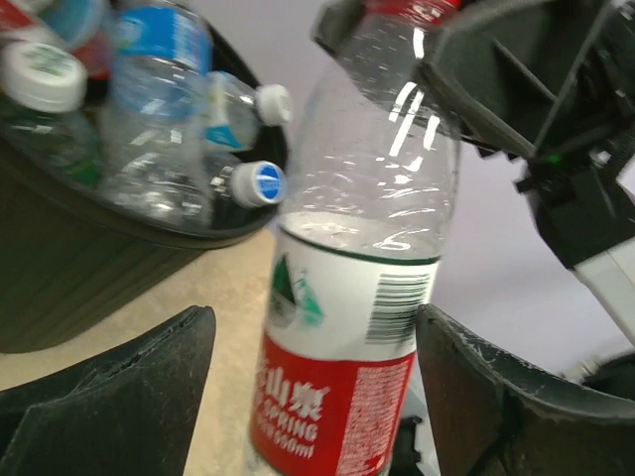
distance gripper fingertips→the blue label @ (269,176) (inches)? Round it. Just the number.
7
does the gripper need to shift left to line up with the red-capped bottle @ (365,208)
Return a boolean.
false
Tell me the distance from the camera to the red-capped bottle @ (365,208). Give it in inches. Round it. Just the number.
5
